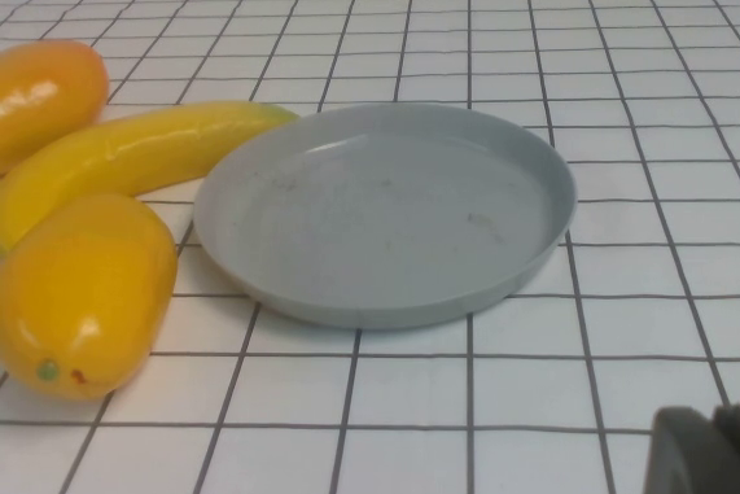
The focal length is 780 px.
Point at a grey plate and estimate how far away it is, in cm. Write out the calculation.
Position in the image: (389, 209)
Edges: (195, 216), (573, 216)
Size in the image = 573 − 195 = 378 px
Physical size ≈ 18.8 cm
Distance = focal length × physical size ÷ size in the image = 780 × 18.8 ÷ 378 = 38.8 cm
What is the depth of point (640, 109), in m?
0.502
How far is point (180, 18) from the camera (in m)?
0.671
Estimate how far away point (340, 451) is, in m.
0.298
